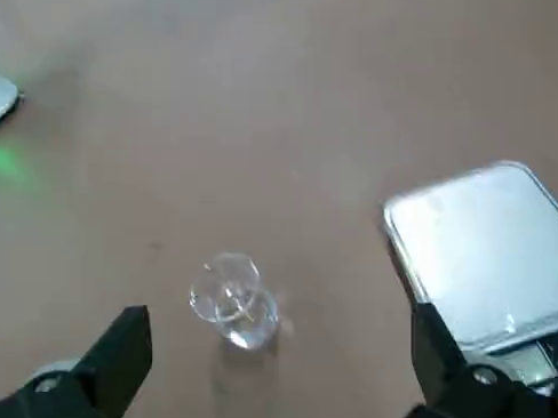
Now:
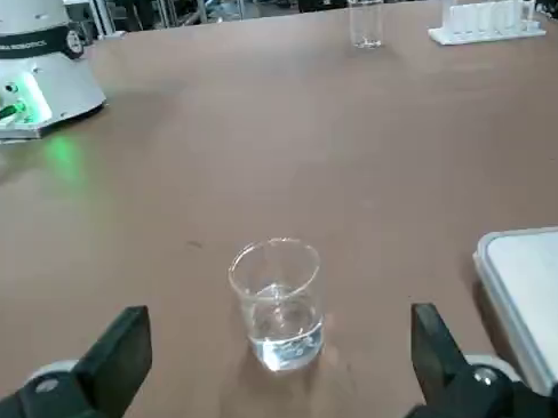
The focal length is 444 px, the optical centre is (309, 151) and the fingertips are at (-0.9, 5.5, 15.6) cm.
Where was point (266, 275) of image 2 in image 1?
[222, 284]
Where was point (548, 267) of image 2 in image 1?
[441, 225]
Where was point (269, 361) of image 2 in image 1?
[241, 343]
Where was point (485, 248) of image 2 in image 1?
[389, 213]
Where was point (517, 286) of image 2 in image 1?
[414, 246]
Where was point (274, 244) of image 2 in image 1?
[222, 260]
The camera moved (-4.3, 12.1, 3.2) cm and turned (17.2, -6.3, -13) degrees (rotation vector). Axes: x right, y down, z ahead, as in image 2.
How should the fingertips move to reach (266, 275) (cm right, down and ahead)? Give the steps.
In image 1: (222, 284)
Lens distortion: small
Without the rotation = (222, 284) rotated by (-17.2, 6.3, 13) degrees = (216, 421)
Parallax in y = 421 − 275 = 146 px
Pixels from centre = 421 − 151 = 270 px
Depth = (focal length × move down − pixels from centre × move ahead) / parallax = (444 × 12.1 − 270 × 3.2) / 146 = (5372.4 − 864) / 146 = 4508.4 / 146 = 30.9 cm
Right of the camera = (x − centre x) × depth / focal length = (266 − 309) × 30.9 / 444 = -3.0 cm
Down from the camera = (y − centre y) × depth / focal length = (275 − 151) × 30.9 / 444 = 8.6 cm
Offset = (right, down, depth) − fingertips = (-3.0, 8.6, 30.9) − (-0.9, 5.5, 15.6) = (-2.1, 3.1, 15.3) cm
Between the fingers? no
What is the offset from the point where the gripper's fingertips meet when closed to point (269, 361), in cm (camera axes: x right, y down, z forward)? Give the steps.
In image 1: (241, 343)
Lens distortion: small
Without the rotation = (241, 343) rotated by (-17.2, 6.3, 13) degrees = (216, 504)
Parallax in y = 504 − 361 = 143 px
Pixels from centre = 504 − 151 = 353 px
Depth = (focal length × move down − pixels from centre × move ahead) / parallax = (444 × 12.1 − 353 × 3.2) / 143 = (5372.4 − 1129.6) / 143 = 4242.8 / 143 = 29.7 cm
Right of the camera ≈ -2.7 cm
Down from the camera ≈ 14.2 cm
Offset = (right, down, depth) − fingertips = (-2.7, 14.2, 29.7) − (-0.9, 5.5, 15.6) = (-1.8, 8.7, 14.1) cm
Between the fingers? no
